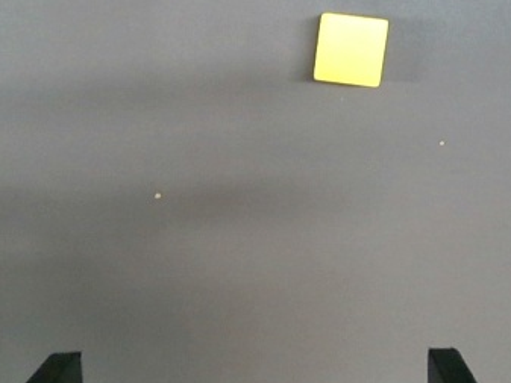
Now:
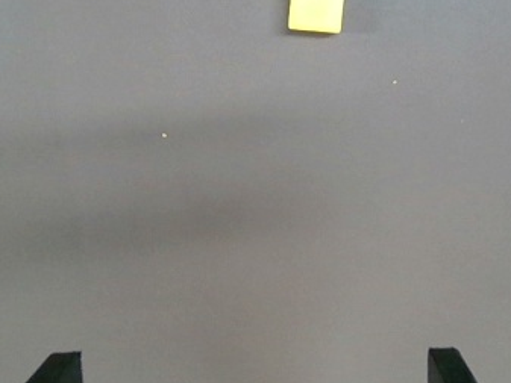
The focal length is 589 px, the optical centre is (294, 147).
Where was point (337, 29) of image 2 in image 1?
[375, 82]
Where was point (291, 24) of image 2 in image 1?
[318, 73]
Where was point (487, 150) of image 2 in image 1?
out of view
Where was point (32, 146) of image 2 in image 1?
[1, 201]
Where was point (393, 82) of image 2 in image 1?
[440, 143]
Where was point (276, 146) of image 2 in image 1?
[293, 213]
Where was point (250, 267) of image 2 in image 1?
[257, 352]
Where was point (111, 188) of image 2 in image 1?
[93, 254]
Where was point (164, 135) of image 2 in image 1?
[158, 195]
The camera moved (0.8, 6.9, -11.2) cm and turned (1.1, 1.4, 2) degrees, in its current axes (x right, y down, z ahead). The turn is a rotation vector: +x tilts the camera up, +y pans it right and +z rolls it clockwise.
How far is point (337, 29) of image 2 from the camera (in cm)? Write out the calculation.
Same point in image 1: (375, 82)
Lens distortion: small
Without the rotation = (375, 82) rotated by (-1.1, -1.4, -2) degrees = (358, 91)
Parallax in y = 91 - 29 = 62 px
Pixels from centre = 91 - 147 = -56 px
Depth = (focal length × move down - pixels from centre × move ahead) / parallax = (589 × 6.9 - (-56) × (-11.2)) / 62 = (4064.1 - 627.2) / 62 = 3436.9 / 62 = 55.4 cm
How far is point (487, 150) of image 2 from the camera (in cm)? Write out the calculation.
Same point in image 1: out of view, so can't triangulate
Estimated depth ≈ 61.7 cm
